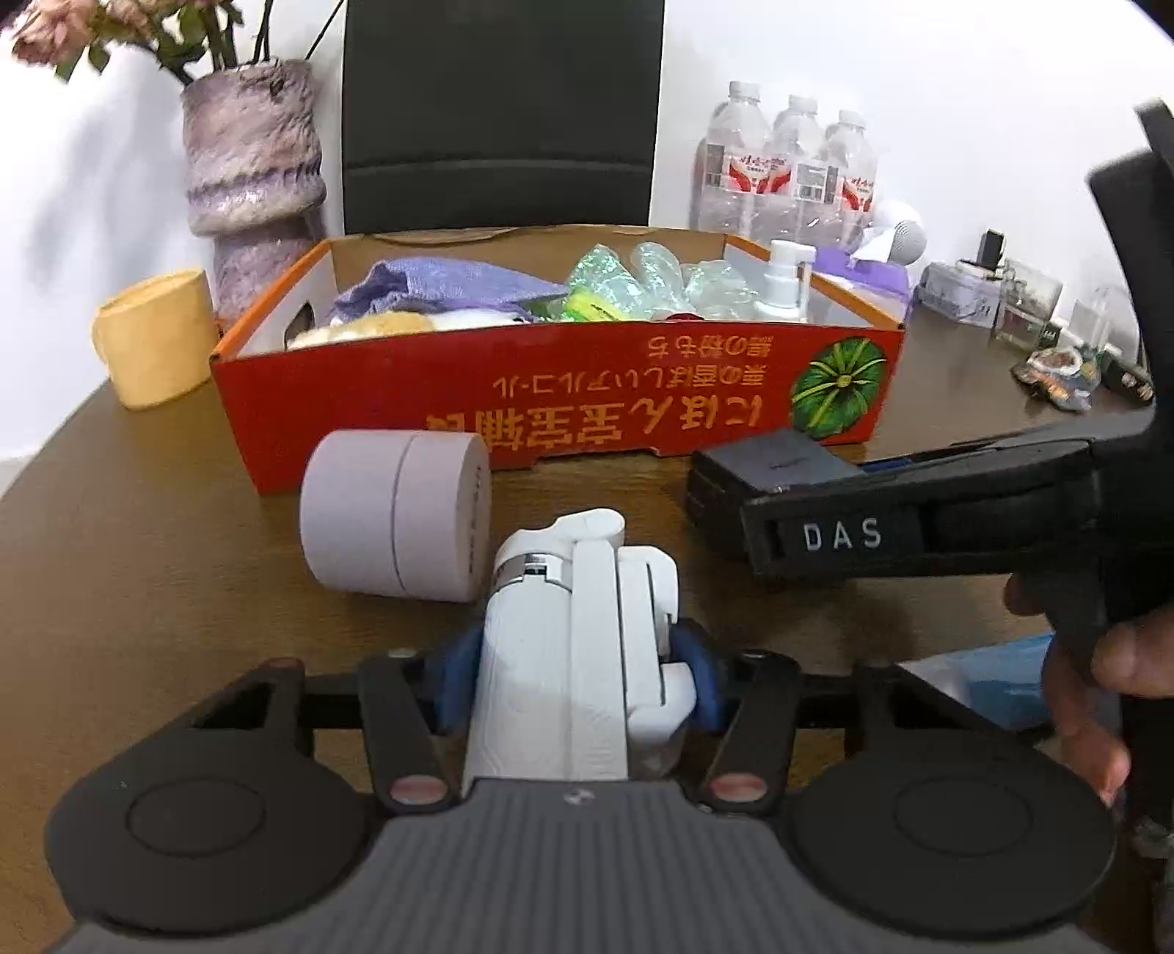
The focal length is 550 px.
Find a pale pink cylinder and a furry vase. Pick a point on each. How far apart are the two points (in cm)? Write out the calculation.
Pale pink cylinder: at (395, 514), depth ≈ 15.1 cm
Furry vase: at (251, 184), depth ≈ 32.7 cm
Offset across the image ≈ 32.9 cm
Depth offset = 32.7 - 15.1 = 17.6 cm
Distance = sqrt(offset across the image^2 + depth offset^2) = sqrt(32.9^2 + 17.6^2) = 37.3 cm
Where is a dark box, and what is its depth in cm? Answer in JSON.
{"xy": [772, 469], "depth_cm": 19.7}
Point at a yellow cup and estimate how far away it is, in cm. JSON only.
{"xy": [158, 338], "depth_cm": 27.2}
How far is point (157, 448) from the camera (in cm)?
25.0
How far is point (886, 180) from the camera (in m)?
0.513
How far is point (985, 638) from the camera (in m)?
0.169
